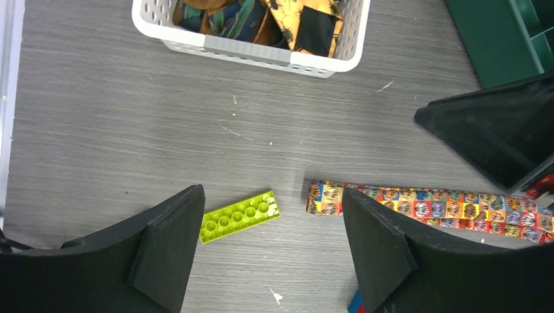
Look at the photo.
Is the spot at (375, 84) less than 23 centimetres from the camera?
no
